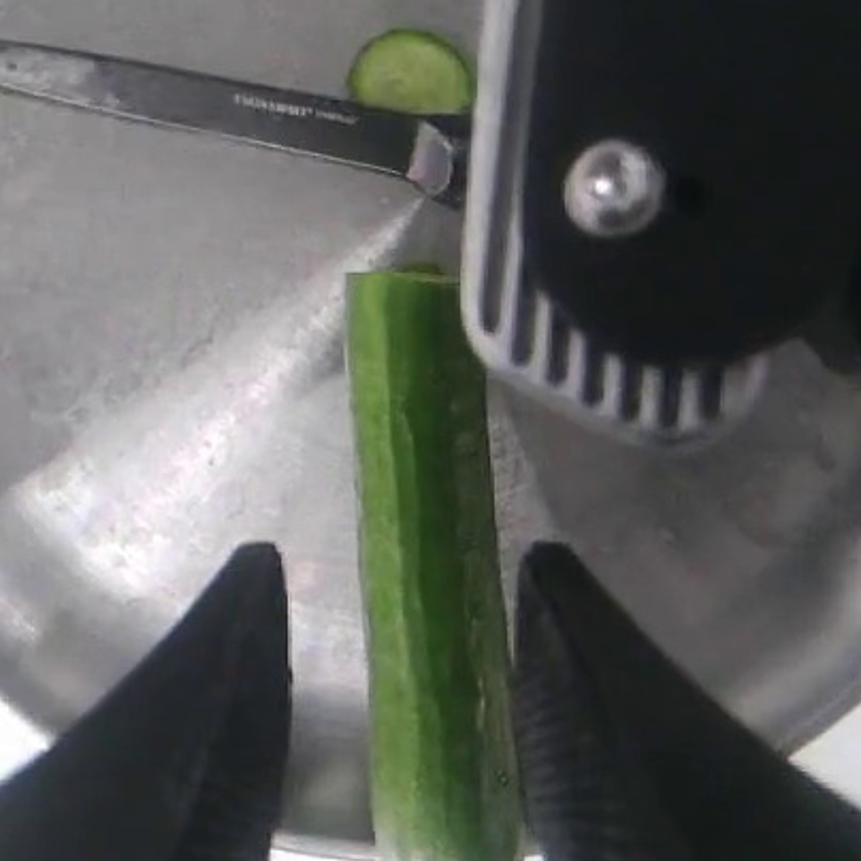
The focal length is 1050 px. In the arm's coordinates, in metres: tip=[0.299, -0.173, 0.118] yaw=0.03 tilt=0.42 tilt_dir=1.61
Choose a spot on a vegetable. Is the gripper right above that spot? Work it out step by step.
Vegetable: pixel (408, 69)
Going straight down, the gripper lands at: (399, 521)
Gap right in the image ≈ 0.002 m
Gap up in the image ≈ 0.094 m
Image right, in the arm's axes = (cos(yaw), sin(yaw)) = (cos(0.03), sin(0.03)) = (1.000, 0.030)
Image up, in the arm's axes = (-sin(yaw), cos(yaw)) = (-0.030, 1.000)
Move = gap right * image right + gap up * image up = 0.002 * (1.000, 0.030) + 0.094 * (-0.030, 1.000) = (-0.001, 0.094) m
Target = tip + move = (0.299, -0.173) + (-0.001, 0.094) = (0.298, -0.079) m
Distance to move = sqrt((-0.001)^2 + 0.094^2) = 0.094 m
Lined up (within 0.02 m)? 0.094 >= 0.02, so no
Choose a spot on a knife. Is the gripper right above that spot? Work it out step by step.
Knife: pixel (423, 152)
Going straight down, the gripper lands at: (399, 521)
Gap right in the image ≈ 0.005 m
Gap up in the image ≈ 0.076 m
Image right, in the arm's axes = (cos(yaw), sin(yaw)) = (cos(0.03), sin(0.03)) = (1.000, 0.030)
Image up, in the arm's axes = (-sin(yaw), cos(yaw)) = (-0.030, 1.000)
Move = gap right * image right + gap up * image up = 0.005 * (1.000, 0.030) + 0.076 * (-0.030, 1.000) = (0.003, 0.076) m
Target = tip + move = (0.299, -0.173) + (0.003, 0.076) = (0.302, -0.097) m
Distance to move = sqrt(0.003^2 + 0.076^2) = 0.076 m
Lined up (within 0.02 m)? 0.076 >= 0.02, so no
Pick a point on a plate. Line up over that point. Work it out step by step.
Plate: pixel (54, 325)
Going straight down, the gripper lands at: (399, 521)
Gap right in the image ≈ -0.072 m
Gap up in the image ≈ 0.041 m
Image right, in the arm's axes = (cos(yaw), sin(yaw)) = (cos(0.03), sin(0.03)) = (1.000, 0.030)
Image up, in the arm's axes = (-sin(yaw), cos(yaw)) = (-0.030, 1.000)
Move = gap right * image right + gap up * image up = -0.072 * (1.000, 0.030) + 0.041 * (-0.030, 1.000) = (-0.073, 0.039) m
Target = tip + move = (0.299, -0.173) + (-0.073, 0.039) = (0.226, -0.134) m
Distance to move = sqrt((-0.073)^2 + 0.039^2) = 0.083 m
Lined up already (within 0.02 m)? 0.083 >= 0.02, so no
